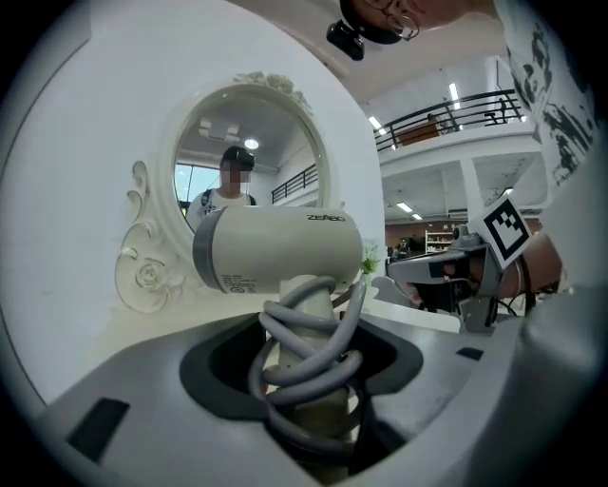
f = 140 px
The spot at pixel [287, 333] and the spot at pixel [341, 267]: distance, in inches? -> I get 2.4 inches.
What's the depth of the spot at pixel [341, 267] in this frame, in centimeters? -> 10.7 centimeters, roughly.
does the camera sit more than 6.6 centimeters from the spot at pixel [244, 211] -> yes
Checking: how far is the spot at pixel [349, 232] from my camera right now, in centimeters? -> Around 11.0 centimeters.
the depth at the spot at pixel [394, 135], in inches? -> Looks like 107.7 inches.
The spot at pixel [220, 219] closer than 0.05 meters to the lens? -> no
